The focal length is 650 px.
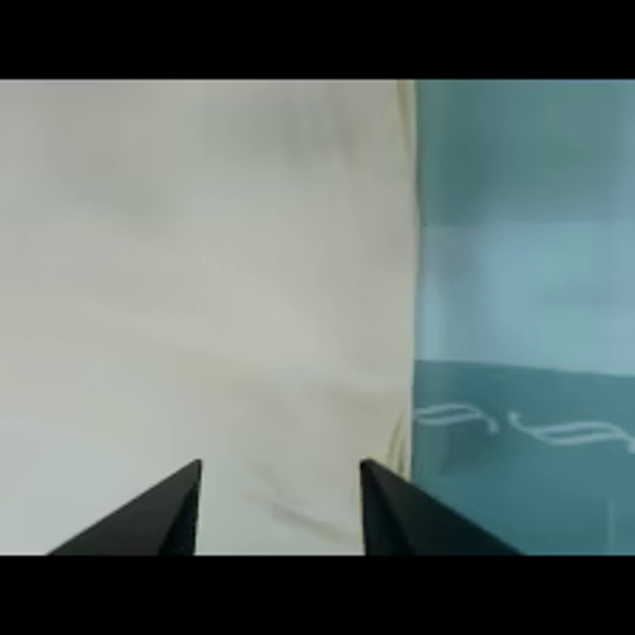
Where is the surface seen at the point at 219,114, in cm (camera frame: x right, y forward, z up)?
(-1.6, 18.5, 6.8)

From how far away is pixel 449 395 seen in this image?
0.204 meters

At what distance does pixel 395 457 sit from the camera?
22.8cm

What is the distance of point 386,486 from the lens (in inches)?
6.78

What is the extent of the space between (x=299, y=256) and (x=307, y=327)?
2.6cm

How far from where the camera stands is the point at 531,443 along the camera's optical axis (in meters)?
0.201

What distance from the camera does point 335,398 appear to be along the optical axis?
22.7cm

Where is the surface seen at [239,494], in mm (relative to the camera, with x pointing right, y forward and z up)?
(-16, 283, -62)

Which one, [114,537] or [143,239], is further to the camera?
[143,239]

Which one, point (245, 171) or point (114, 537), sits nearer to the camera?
point (114, 537)

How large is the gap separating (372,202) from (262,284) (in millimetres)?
50

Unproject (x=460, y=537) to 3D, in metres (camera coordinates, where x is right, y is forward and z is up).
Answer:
(0.040, 0.139, -0.040)

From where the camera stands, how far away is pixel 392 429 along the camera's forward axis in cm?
22.3

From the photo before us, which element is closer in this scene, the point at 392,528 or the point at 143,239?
the point at 392,528

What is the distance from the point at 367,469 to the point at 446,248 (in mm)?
66

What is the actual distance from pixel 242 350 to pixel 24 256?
99mm

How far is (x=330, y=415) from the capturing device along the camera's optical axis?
0.233 m

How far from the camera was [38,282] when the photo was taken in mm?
264

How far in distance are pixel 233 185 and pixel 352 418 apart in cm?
9.0

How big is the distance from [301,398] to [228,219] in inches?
2.75

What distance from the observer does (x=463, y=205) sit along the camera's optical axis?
0.167 metres
